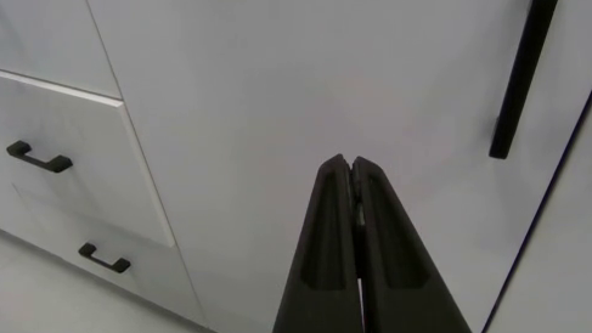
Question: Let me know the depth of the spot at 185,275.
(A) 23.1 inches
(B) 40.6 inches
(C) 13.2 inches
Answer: (A) 23.1 inches

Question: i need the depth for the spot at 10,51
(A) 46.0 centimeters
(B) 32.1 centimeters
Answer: (A) 46.0 centimeters

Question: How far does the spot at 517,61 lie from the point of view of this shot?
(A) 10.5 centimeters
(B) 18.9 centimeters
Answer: (B) 18.9 centimeters

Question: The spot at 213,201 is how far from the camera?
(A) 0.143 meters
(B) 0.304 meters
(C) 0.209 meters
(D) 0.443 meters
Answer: (D) 0.443 meters

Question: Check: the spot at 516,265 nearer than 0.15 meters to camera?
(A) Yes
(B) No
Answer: (B) No

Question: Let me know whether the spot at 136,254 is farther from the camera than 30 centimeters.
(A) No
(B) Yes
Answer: (B) Yes

